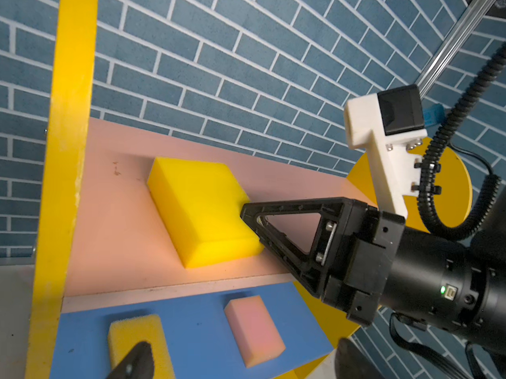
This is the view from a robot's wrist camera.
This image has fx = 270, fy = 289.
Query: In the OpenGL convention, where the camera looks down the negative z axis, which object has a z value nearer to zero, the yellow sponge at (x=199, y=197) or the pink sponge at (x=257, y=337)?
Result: the yellow sponge
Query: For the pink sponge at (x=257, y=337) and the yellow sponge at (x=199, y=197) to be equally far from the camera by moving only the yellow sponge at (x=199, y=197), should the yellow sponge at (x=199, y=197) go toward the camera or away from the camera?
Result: away from the camera
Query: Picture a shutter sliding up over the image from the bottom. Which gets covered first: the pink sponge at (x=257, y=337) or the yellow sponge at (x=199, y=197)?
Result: the pink sponge
